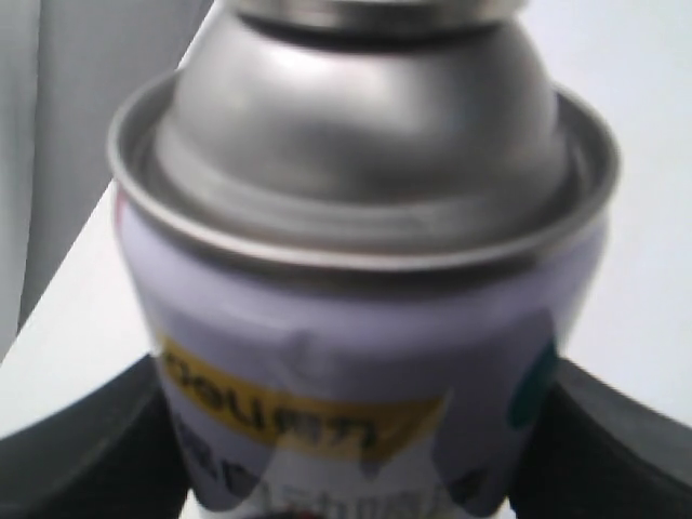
Who's closer to the camera, the point at column 666, row 75 or the point at column 69, row 289? Tell me briefly.
Answer:
The point at column 666, row 75, by the look of it.
Who's closer to the camera, the point at column 155, row 25 or the point at column 663, row 181? Tell me briefly.
Answer:
The point at column 663, row 181, by the look of it.
Who's closer to the camera, the point at column 121, row 62 or the point at column 548, row 488? Tell me briefly.
Answer:
The point at column 548, row 488, by the look of it.
Does the point at column 91, row 71 lie beyond 320 millimetres of the camera? Return a boolean.
Answer:
true
what is distance between the point at column 91, row 71 and the point at column 69, row 289
Tell me briefly.
Answer:
Roughly 338 millimetres in a straight line.
Using depth, how far is the point at column 666, row 75 from the point at column 121, row 62? Tell me briefly.
Answer:
It comes to 631 millimetres.
The point at column 548, row 488 and the point at column 155, row 25: distance? Tell me briefly.
Answer:
It's about 733 millimetres.
